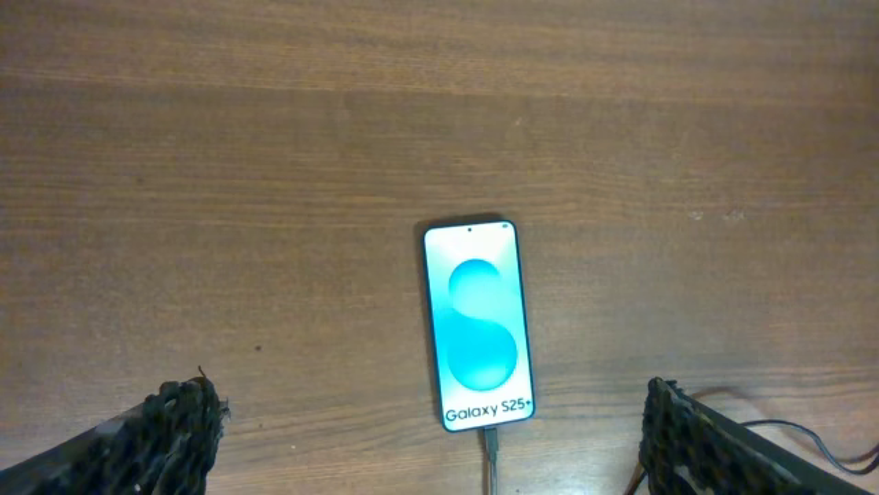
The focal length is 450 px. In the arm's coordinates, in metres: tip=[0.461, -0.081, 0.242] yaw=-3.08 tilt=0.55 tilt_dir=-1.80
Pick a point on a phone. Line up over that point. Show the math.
Phone: at (471, 252)
Going straight down, the gripper lands at: (380, 314)
Gap right in the image ≈ 0.069 m
Gap up in the image ≈ 0.049 m
Image right, in the arm's axes = (cos(yaw), sin(yaw)) = (cos(-3.08), sin(-3.08)) = (-0.998, -0.062)
Image up, in the arm's axes = (-sin(yaw), cos(yaw)) = (0.062, -0.998)
Move = gap right · image right + gap up · image up = 0.069 · (-0.998, -0.062) + 0.049 · (0.062, -0.998) = (-0.066, -0.053) m
Target = tip + move = (0.461, -0.081) + (-0.066, -0.053) = (0.395, -0.134) m
Distance to move = √((-0.066)² + (-0.053)²) = 0.085 m
Lined up to begin with (within 0.02 m)? 0.085 ≥ 0.02, so no
